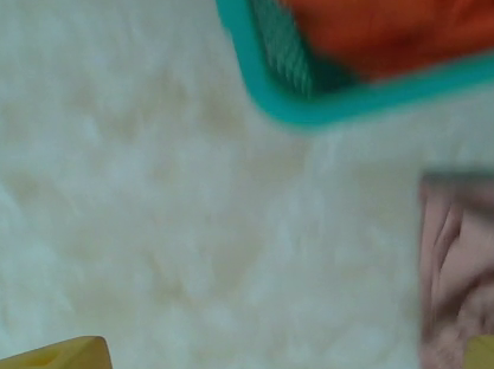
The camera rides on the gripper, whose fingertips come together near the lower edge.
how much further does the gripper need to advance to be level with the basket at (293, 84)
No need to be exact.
~7 in
